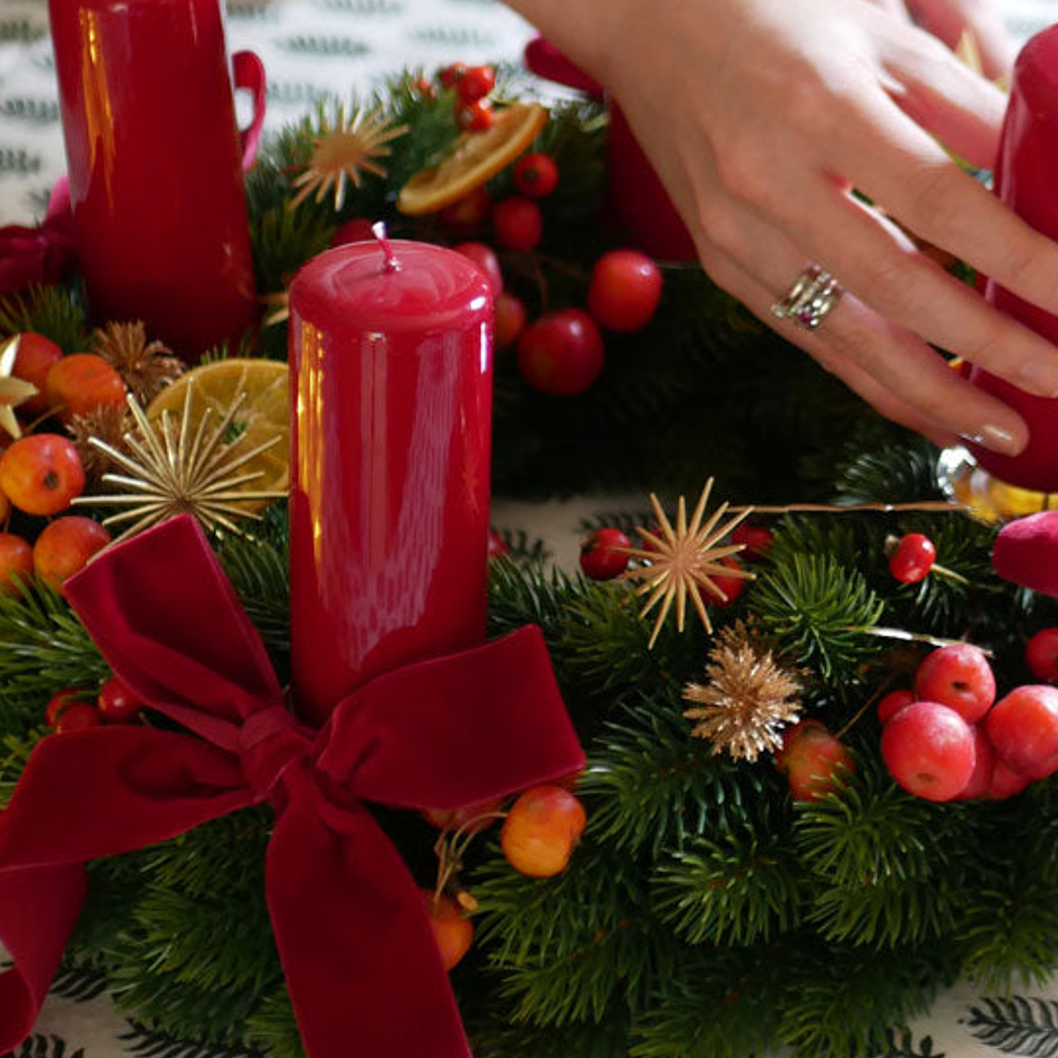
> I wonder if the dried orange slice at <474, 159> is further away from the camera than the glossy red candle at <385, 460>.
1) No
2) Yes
2
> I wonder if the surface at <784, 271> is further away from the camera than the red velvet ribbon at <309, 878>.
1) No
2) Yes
2
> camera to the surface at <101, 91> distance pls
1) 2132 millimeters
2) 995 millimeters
2
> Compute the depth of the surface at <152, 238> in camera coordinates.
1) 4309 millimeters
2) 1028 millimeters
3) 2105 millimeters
2
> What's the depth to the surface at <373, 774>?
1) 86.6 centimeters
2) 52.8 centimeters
1
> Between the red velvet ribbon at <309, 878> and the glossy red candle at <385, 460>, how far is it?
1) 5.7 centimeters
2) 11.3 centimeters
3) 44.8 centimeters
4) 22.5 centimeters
2
